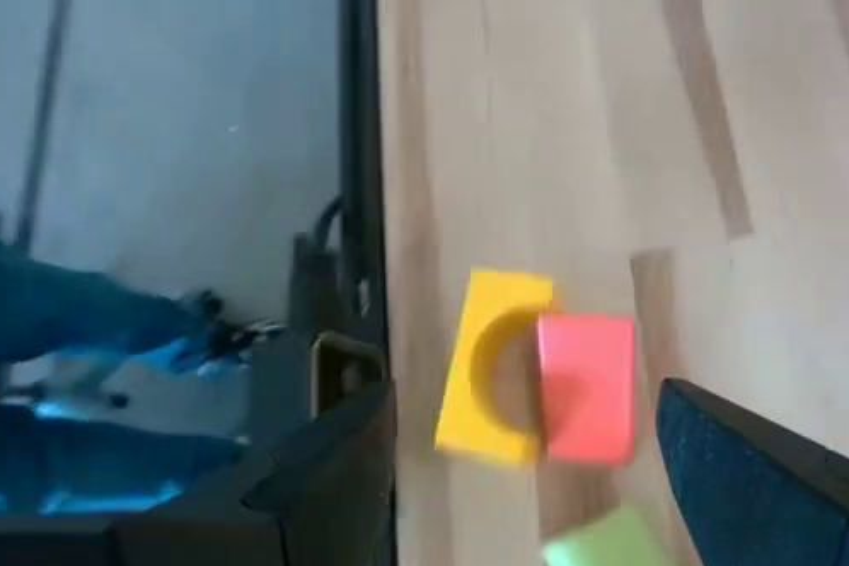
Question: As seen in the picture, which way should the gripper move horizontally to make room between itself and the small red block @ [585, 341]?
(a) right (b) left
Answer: b

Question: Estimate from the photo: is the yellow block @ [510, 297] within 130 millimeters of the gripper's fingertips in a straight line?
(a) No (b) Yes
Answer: b

